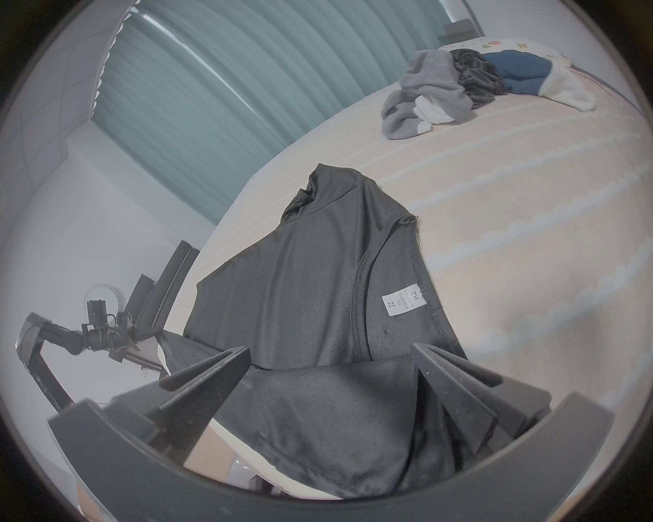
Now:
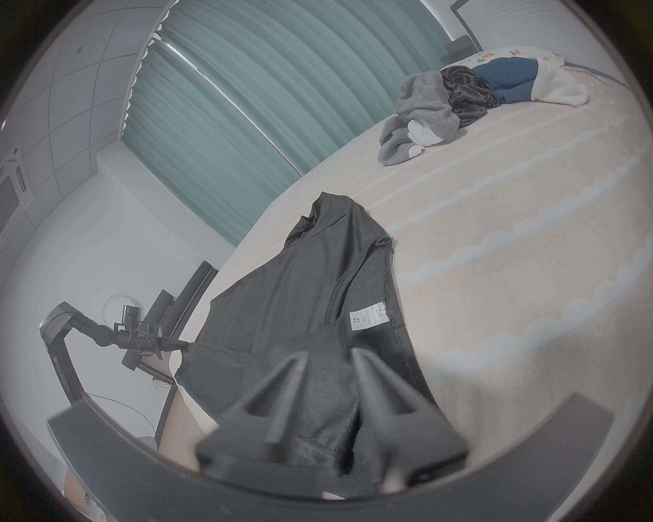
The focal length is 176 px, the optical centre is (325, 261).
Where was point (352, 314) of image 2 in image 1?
[385, 298]
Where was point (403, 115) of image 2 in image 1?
[410, 90]
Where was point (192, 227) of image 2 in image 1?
[169, 206]
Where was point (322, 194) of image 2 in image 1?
[320, 166]
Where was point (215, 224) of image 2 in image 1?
[193, 202]
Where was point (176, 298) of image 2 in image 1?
[156, 282]
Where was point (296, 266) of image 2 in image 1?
[300, 244]
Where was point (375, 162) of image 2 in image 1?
[378, 135]
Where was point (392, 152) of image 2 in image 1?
[397, 126]
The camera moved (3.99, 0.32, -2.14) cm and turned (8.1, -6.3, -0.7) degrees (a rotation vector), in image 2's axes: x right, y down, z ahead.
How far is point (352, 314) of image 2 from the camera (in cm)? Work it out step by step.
Same point in image 1: (385, 298)
Lens distortion: small
Without the rotation = (385, 298) rotated by (-8.1, 6.3, 0.7) degrees = (410, 328)
Shift in x = 410 - 352 = 58 px
Pixels from centre = 410 - 325 = 85 px
Depth = (focal length × move right - pixels from centre × move ahead) / shift = (176 × 3.99 - 85 × (-2.14)) / 58 = (702.24 - (-181.9)) / 58 = 884.14 / 58 = 15.2 cm
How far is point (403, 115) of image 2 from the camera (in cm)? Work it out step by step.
Same point in image 1: (410, 90)
Lens distortion: too large to triangulate
Estimated depth ≈ 30.1 cm
